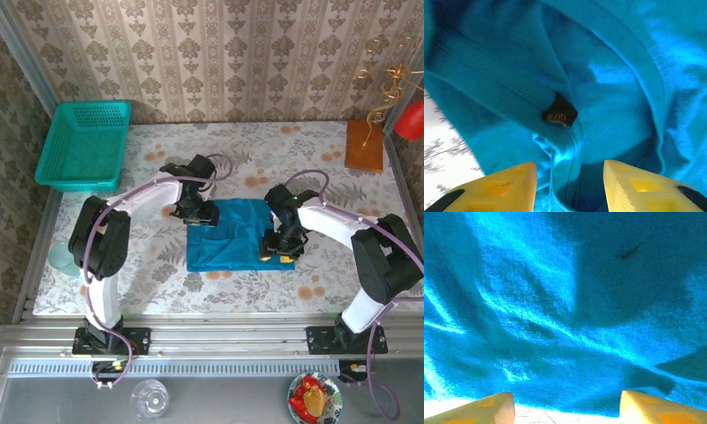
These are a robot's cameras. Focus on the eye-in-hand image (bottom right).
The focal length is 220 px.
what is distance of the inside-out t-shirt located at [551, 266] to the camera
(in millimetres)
About 78 millimetres from the camera.
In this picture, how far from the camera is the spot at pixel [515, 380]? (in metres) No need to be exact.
Estimated at 0.11 metres.
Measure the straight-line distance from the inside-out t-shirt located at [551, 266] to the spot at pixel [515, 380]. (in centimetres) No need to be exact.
Just about 6 centimetres.
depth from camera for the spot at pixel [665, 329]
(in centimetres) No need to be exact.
8 centimetres from the camera.
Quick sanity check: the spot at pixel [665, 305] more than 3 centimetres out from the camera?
Yep.
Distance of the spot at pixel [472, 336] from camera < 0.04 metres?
Nope.
